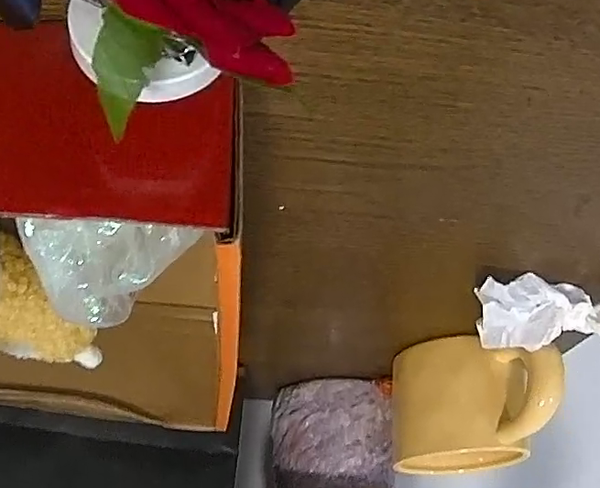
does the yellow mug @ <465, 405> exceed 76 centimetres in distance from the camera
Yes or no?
no

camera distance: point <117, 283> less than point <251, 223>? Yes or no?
yes

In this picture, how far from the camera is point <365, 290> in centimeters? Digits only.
37.6

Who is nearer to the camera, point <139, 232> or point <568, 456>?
point <139, 232>

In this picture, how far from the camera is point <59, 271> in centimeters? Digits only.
20.8

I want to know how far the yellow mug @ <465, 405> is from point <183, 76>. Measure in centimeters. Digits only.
33.0

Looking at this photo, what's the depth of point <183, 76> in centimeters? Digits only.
14.7

